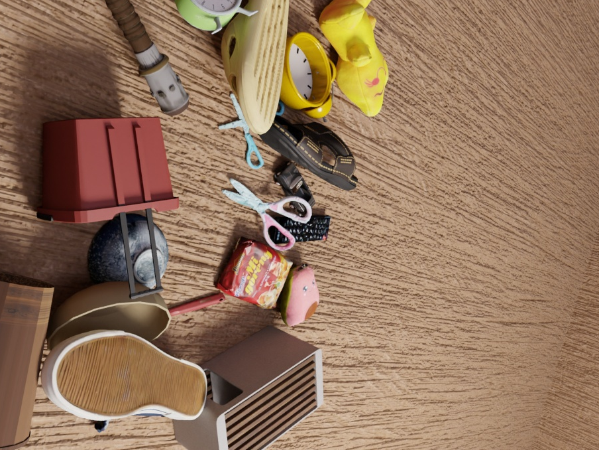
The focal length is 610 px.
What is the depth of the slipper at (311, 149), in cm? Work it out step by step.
Opposite edges: (268, 129), (357, 182)
Real size across the view ≈ 16.4 cm
Size in pixels = √((357 − 268)² + (182 − 129)²) = 104 px
Distance from the camera = focal length × real size ÷ size in pixels = 610 × 16.4 ÷ 104 = 96.2 cm
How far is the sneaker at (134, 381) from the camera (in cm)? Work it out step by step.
Opposite edges: (41, 377), (206, 378)
Real size across the view ≈ 21.4 cm
Size in pixels = √((206 − 41)² + (378 − 377)²) = 165 px
Distance from the camera = focal length × real size ÷ size in pixels = 610 × 21.4 ÷ 165 = 79.1 cm
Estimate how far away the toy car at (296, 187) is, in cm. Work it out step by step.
Opposite edges: (277, 170), (305, 210)
Real size across the view ≈ 8.1 cm
Size in pixels = √((305 − 277)² + (210 − 170)²) = 49 px
Distance from the camera = focal length × real size ÷ size in pixels = 610 × 8.1 ÷ 49 = 100.8 cm
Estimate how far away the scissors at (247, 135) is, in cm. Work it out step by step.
Opposite edges: (230, 94), (261, 167)
Real size across the view ≈ 12.2 cm
Size in pixels = √((261 − 230)² + (167 − 94)²) = 79 px
Distance from the camera = focal length × real size ÷ size in pixels = 610 × 12.2 ÷ 79 = 94.2 cm
